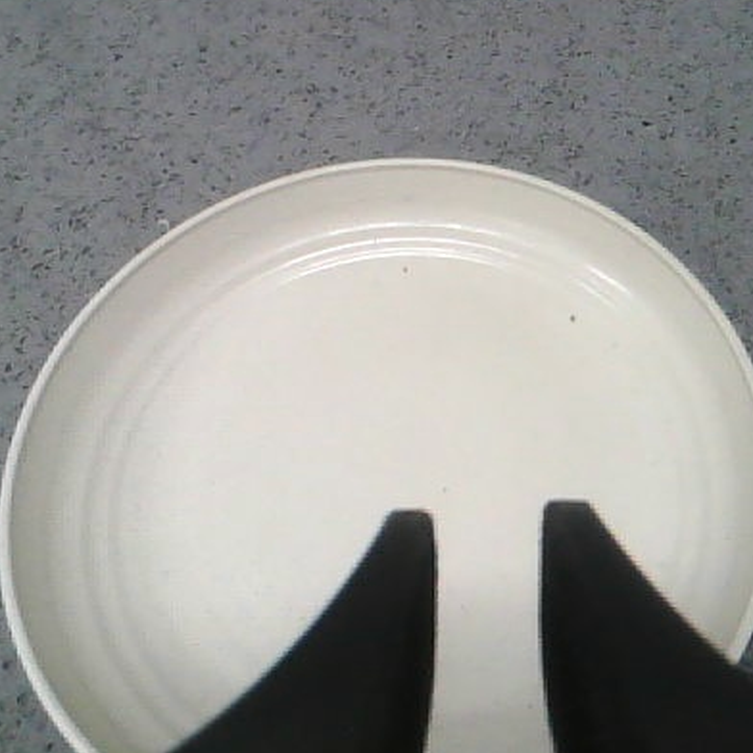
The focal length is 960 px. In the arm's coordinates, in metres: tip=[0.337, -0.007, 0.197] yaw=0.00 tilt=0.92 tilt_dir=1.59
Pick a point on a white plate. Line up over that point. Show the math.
White plate: pixel (364, 340)
Going straight down, the gripper lands at: (483, 734)
Offset right in the image ≈ -0.037 m
Offset up in the image ≈ 0.114 m
Image right, in the arm's axes = (cos(yaw), sin(yaw)) = (cos(0.00), sin(0.00)) = (1.000, 0.000)
Image up, in the arm's axes = (-sin(yaw), cos(yaw)) = (0.000, 1.000)
Move = offset right × image right + offset up × image up = -0.037 × (1.000, 0.000) + 0.114 × (0.000, 1.000) = (-0.037, 0.114) m
Target = tip + move = (0.337, -0.007) + (-0.037, 0.114) = (0.300, 0.107) m
Length of the move = √((-0.037)² + 0.114²) = 0.120 m
Lined up before moving (within 0.02 m)? 0.120 ≥ 0.02, so no
